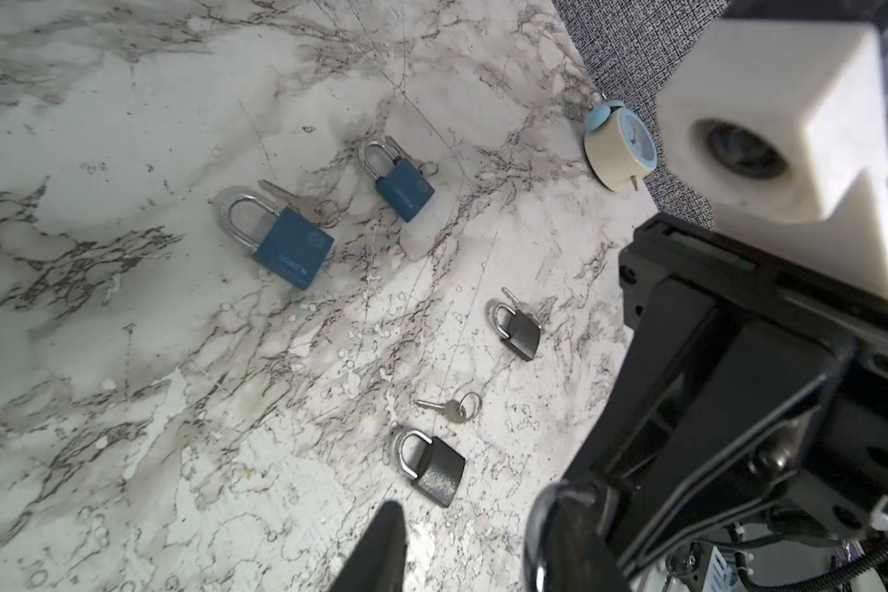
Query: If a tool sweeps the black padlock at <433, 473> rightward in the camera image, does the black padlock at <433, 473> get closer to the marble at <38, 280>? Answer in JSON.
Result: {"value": "no"}
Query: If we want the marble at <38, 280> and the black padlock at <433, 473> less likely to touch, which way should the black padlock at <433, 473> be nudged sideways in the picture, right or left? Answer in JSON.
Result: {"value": "right"}
